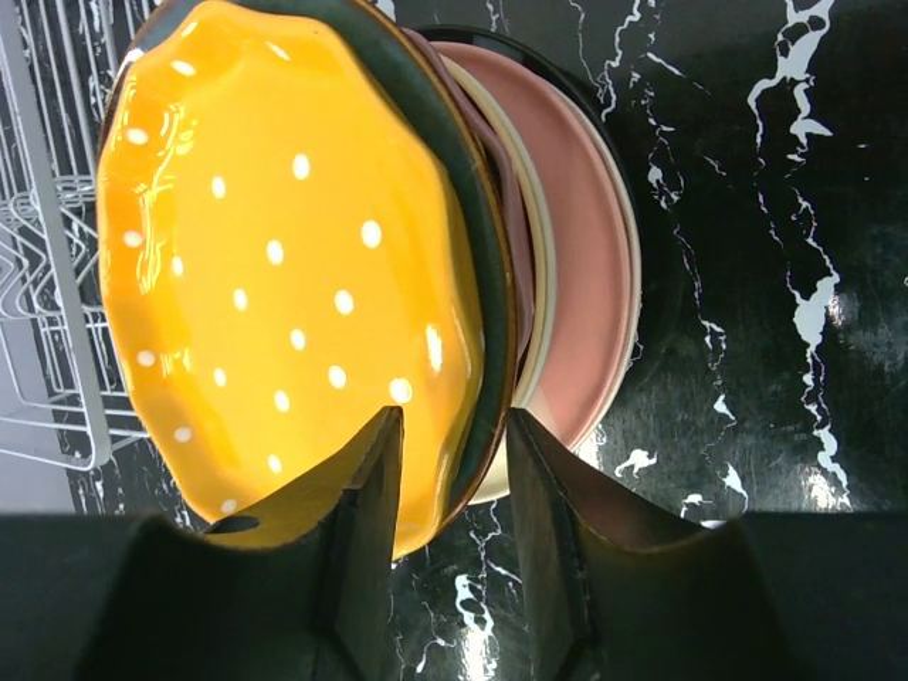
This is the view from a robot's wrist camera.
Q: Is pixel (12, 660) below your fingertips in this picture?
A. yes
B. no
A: A. yes
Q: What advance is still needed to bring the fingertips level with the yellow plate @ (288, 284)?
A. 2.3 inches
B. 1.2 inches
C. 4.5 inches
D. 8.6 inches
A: A. 2.3 inches
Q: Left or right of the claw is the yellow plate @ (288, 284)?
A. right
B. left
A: B. left
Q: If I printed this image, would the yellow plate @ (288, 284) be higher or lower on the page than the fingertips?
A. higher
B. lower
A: A. higher
